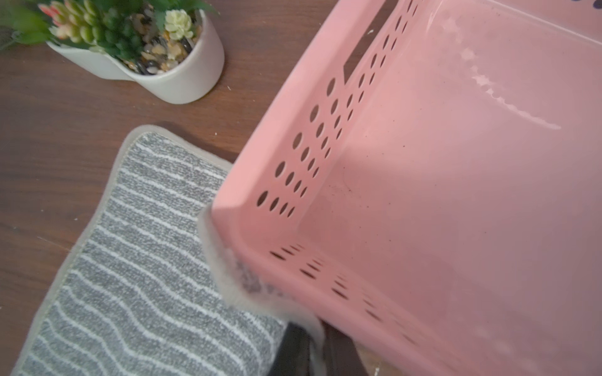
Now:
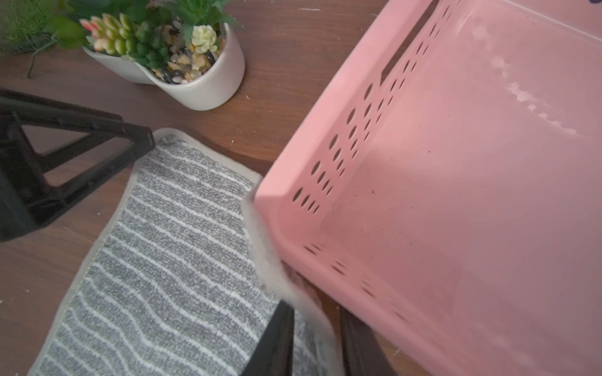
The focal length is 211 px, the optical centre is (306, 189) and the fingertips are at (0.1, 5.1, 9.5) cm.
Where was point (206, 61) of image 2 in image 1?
[182, 50]
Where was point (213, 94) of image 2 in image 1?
[192, 85]
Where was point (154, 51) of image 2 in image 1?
[125, 39]
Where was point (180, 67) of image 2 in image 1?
[154, 57]
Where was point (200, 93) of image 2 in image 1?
[178, 85]
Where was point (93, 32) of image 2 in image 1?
[54, 17]
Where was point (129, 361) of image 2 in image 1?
[112, 373]
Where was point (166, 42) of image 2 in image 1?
[138, 31]
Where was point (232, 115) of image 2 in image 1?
[214, 107]
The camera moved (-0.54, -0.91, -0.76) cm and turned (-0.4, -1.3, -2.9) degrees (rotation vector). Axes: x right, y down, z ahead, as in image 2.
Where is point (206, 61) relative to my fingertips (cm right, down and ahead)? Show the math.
Same point in image 1: (182, 50)
Lens distortion: small
Without the rotation = (182, 50) rotated by (0.4, 1.3, 2.9) degrees = (195, 44)
Disparity in y = 44 − 61 = -17 px
Pixels from centre = 44 − 189 = -145 px
Depth = (focal length × move down − pixels from centre × move ahead) ÷ disparity = (211 × (-0.91) − (-145) × (-0.76)) ÷ (-17) = (-192.01 − 110.2) ÷ (-17) = -302.21 ÷ (-17) = 17.8 cm
Right of the camera ≈ -8.5 cm
Down from the camera ≈ -10.0 cm
Offset = (right, down, depth) − fingertips = (-8.5, -10.0, 17.8) − (0.1, 5.1, 9.5) = (-8.6, -15.1, 8.3) cm
Between the fingers? no
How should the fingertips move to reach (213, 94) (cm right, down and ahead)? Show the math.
Same point in image 1: (192, 85)
Lens distortion: small
Without the rotation = (192, 85) rotated by (0.4, 1.3, 2.9) degrees = (203, 79)
Disparity in y = 79 − 94 = -15 px
Pixels from centre = 79 − 189 = -110 px
Depth = (focal length × move down − pixels from centre × move ahead) ÷ disparity = (211 × (-0.91) − (-110) × (-0.76)) ÷ (-15) = (-192.01 − 83.6) ÷ (-15) = -275.61 ÷ (-15) = 18.4 cm
Right of the camera ≈ -8.1 cm
Down from the camera ≈ -7.7 cm
Offset = (right, down, depth) − fingertips = (-8.1, -7.7, 18.4) − (0.1, 5.1, 9.5) = (-8.2, -12.8, 8.9) cm
Between the fingers? no
